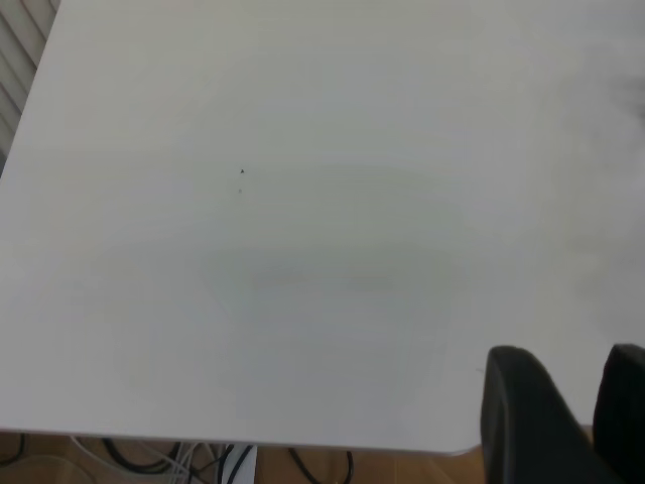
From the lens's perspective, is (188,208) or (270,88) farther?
(270,88)

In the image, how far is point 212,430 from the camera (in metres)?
0.456

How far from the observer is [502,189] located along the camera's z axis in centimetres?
54.3

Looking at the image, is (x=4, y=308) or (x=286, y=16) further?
(x=286, y=16)

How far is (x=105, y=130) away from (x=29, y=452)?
93.0 centimetres

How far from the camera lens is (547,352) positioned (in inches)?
18.75

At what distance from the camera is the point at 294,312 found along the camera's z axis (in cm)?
49.6

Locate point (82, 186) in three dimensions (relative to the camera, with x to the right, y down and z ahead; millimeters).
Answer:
(-221, -57, 556)

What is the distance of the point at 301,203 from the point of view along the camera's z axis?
54.2 centimetres

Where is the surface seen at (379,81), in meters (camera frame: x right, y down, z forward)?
(0.049, -0.164, 0.602)

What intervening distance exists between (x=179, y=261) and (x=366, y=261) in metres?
0.156

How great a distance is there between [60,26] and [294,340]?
1.394 feet

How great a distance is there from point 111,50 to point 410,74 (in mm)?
301

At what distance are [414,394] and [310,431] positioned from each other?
0.268ft

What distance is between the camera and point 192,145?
57.3cm

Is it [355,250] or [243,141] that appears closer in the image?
[355,250]

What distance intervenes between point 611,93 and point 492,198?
0.550 feet

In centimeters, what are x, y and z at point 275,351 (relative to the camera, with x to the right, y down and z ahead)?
(-4.2, 8.0, 48.2)

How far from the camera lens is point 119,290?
509mm

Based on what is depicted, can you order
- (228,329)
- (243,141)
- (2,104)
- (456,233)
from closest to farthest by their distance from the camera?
(228,329), (456,233), (243,141), (2,104)

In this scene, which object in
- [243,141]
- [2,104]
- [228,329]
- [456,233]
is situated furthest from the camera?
[2,104]

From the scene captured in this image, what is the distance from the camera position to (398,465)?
114.6 centimetres

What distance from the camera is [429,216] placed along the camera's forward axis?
533mm
